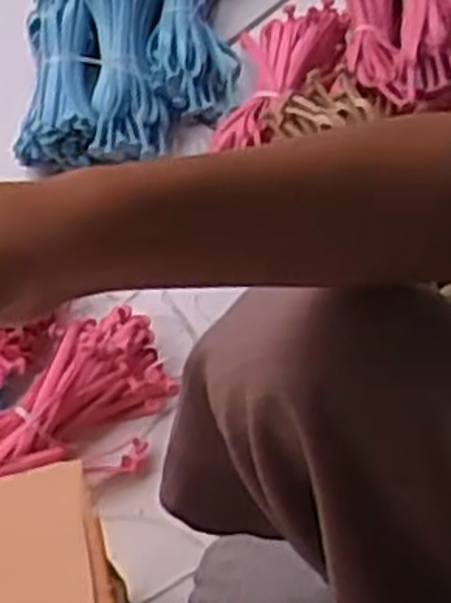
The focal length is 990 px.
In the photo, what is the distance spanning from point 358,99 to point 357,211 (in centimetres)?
51.3

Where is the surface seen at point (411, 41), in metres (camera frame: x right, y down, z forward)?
(0.161, -0.225, 0.866)

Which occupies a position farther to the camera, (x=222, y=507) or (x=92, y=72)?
(x=92, y=72)

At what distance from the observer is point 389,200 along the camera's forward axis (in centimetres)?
35.5

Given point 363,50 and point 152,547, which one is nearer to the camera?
point 152,547

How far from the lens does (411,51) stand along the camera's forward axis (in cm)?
85.8

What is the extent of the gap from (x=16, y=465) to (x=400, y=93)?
447 millimetres

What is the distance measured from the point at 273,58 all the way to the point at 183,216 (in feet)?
2.130

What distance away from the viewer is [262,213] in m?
0.327

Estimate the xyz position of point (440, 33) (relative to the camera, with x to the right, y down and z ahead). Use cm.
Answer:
(18.6, -23.1, 86.1)

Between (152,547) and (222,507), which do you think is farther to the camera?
(152,547)

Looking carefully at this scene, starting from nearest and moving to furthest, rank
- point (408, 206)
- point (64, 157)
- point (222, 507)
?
point (408, 206) < point (222, 507) < point (64, 157)

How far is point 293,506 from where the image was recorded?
439mm

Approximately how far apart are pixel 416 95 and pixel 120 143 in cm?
25.8

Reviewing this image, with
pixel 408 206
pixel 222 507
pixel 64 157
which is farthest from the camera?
pixel 64 157

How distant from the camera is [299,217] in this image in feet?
1.107

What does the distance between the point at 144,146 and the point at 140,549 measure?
0.349m

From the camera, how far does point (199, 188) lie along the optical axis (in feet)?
1.022

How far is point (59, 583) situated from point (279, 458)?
0.161m

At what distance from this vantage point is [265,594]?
705 millimetres

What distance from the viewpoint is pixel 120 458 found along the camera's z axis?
2.558ft

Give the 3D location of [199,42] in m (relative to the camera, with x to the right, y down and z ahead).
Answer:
(-0.024, -0.238, 0.921)

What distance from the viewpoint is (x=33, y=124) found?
2.848 feet
